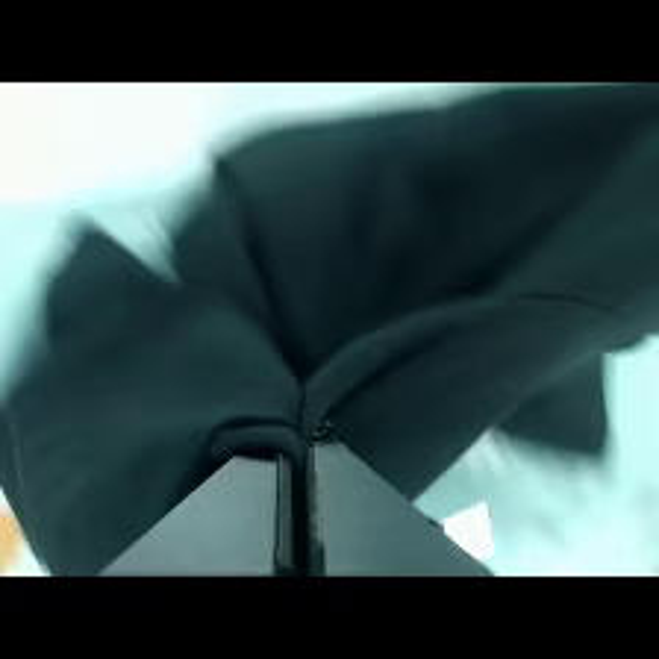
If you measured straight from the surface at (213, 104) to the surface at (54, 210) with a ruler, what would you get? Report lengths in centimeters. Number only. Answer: 10.0
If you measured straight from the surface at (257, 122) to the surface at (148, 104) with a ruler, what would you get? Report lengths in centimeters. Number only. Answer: 6.0
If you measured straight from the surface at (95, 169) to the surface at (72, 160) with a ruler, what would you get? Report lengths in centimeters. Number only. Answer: 1.1
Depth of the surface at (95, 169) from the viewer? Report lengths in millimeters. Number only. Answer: 328
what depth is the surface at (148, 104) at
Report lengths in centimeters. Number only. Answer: 34.2
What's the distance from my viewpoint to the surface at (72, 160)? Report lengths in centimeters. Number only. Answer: 32.2
